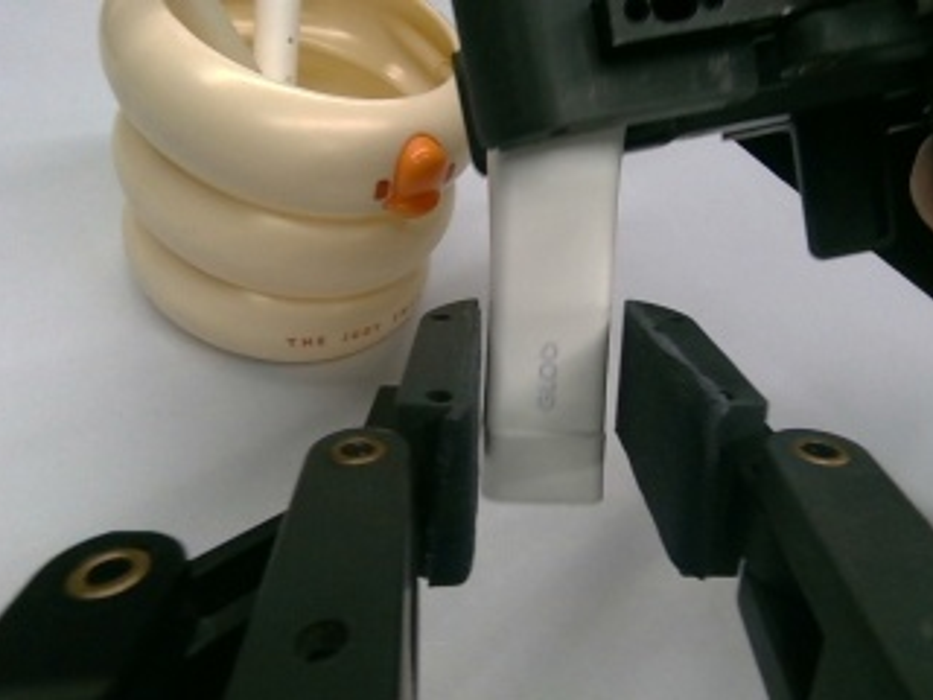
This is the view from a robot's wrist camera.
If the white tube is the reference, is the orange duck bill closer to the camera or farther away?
Farther

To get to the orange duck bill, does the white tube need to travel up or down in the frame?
Up

